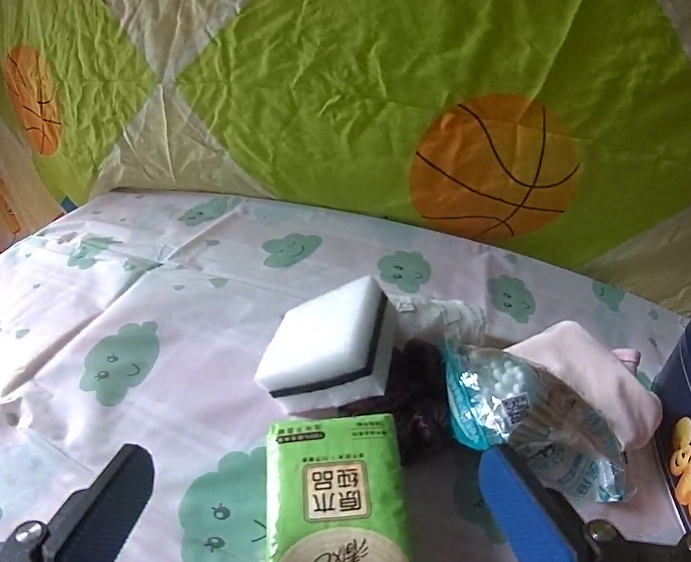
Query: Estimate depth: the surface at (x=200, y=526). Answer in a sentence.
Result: In this image, the depth of the surface at (x=200, y=526) is roughly 125 mm.
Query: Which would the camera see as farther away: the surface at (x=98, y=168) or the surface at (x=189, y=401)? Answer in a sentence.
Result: Of the pair the surface at (x=98, y=168) and the surface at (x=189, y=401), the one farther out is the surface at (x=98, y=168).
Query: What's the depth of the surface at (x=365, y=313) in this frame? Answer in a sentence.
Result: The estimated depth of the surface at (x=365, y=313) from the camera is 173 mm.
